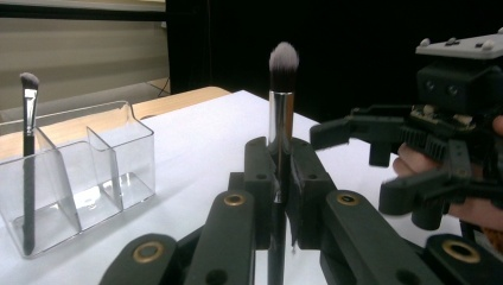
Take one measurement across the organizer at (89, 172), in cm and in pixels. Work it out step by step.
True size: about 11.4 cm
Opposite edges: (65, 112), (87, 228)
Size in the image = sqrt((87 - 65)^2 + (228 - 112)^2) = 118 px
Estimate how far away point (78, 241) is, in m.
0.242
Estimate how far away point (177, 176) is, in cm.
34.3
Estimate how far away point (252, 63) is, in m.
1.274
